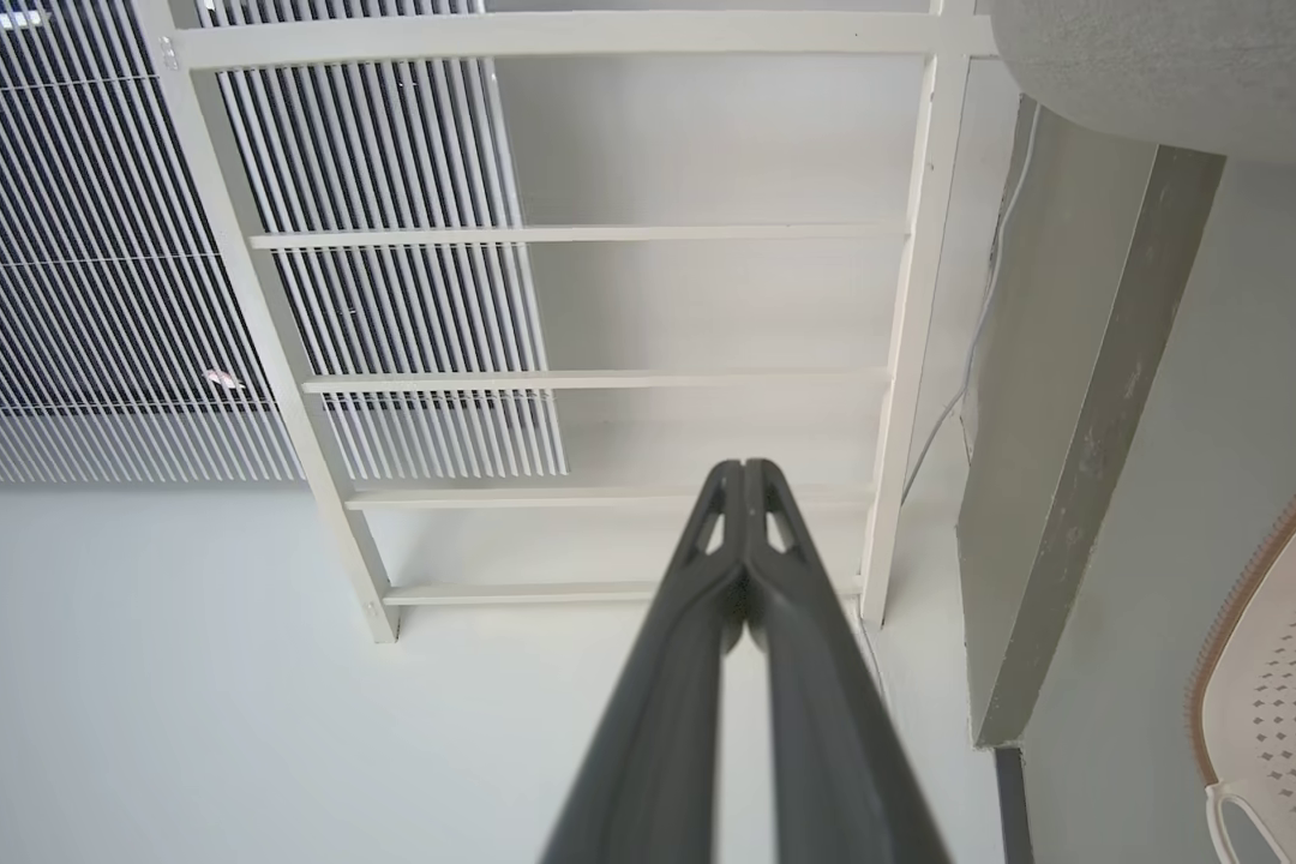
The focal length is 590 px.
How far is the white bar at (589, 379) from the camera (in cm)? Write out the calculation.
True size: about 80.4 cm
Endpoints: (302, 383), (888, 375)
Apparent size = sqrt((888 - 302)^2 + (383 - 375)^2) = 586 px
Distance = focal length * true size / apparent size = 590 * 80.4 / 586 = 80.9 cm
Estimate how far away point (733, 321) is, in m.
1.018
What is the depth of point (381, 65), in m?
0.663
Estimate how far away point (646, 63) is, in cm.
82.6
